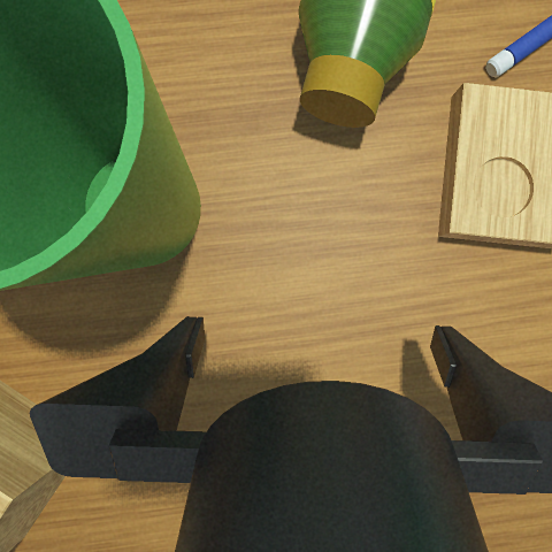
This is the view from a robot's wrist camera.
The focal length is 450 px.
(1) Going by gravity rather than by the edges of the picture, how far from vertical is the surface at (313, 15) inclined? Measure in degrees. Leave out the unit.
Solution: 27
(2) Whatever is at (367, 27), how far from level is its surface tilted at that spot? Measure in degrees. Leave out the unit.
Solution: 30
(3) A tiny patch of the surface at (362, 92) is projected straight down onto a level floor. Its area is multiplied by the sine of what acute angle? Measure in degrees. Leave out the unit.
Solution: 61
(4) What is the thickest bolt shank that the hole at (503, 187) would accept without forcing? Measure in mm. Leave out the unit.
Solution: 25
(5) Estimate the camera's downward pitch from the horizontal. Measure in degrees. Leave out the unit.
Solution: 88
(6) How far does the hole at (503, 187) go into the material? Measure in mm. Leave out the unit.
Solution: 3
